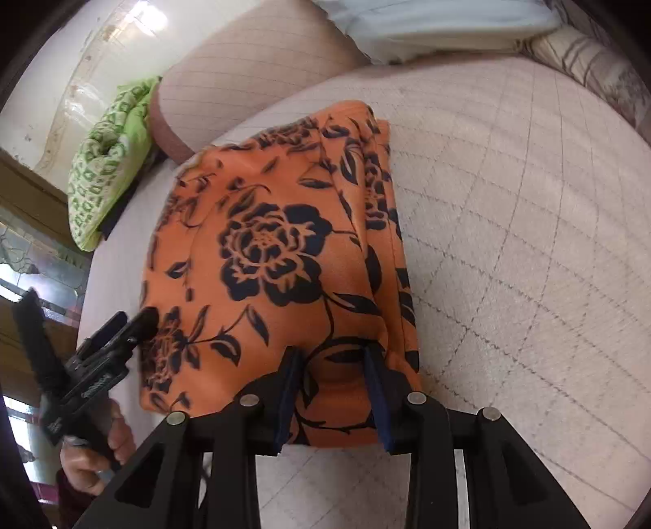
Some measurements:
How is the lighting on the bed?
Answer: Soft and fairly even
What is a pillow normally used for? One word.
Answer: Sleeping
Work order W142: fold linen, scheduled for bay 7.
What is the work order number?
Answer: The work order number is W142.
In this image, is the surface at (227,324) over 0.2 metres away from the camera? Reply YES or NO.
Answer: NO.
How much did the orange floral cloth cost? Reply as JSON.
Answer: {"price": null, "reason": "can't tell from the photo"}
